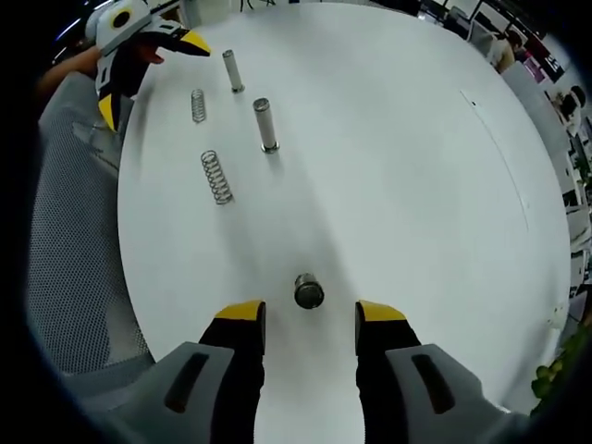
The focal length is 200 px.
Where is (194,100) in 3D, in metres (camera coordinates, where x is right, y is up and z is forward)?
(-0.139, 0.151, 0.188)

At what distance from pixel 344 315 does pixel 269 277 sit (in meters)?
0.07

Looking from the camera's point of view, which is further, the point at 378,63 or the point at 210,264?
the point at 378,63

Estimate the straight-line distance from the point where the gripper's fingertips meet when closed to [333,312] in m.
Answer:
0.03

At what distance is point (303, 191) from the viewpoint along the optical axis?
0.532 ft

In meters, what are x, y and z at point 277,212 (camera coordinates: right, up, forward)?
(-0.021, 0.005, 0.157)

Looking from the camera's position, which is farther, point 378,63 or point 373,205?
point 378,63

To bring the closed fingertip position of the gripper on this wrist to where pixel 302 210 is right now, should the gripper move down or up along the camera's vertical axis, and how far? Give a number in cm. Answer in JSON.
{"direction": "up", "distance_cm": 6.8}

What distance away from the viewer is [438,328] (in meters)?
0.13

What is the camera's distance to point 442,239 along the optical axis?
0.15 meters

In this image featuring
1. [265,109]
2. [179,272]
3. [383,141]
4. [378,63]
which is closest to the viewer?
[265,109]

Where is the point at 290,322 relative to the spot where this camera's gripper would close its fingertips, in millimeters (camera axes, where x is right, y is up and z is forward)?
(-14, -19, 12)

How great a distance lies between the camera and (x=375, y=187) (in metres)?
0.16

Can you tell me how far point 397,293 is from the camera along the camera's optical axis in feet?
0.47

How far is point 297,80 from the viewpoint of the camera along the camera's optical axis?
0.643ft

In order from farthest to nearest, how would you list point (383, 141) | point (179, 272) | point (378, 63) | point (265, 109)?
point (378, 63) > point (383, 141) > point (179, 272) > point (265, 109)

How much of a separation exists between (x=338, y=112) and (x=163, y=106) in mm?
241

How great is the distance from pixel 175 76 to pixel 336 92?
0.27m

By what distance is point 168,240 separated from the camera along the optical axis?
15.0 centimetres

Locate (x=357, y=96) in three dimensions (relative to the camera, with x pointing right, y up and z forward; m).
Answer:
(0.063, 0.143, 0.192)

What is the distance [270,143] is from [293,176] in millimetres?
36

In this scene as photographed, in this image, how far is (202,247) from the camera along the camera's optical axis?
0.15 metres

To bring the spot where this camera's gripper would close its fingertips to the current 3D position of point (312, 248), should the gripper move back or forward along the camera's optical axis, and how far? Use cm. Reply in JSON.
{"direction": "forward", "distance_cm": 2.6}

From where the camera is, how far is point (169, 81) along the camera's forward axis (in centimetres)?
20.6

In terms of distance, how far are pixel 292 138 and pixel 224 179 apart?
0.07 meters

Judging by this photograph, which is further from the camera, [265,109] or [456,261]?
[456,261]
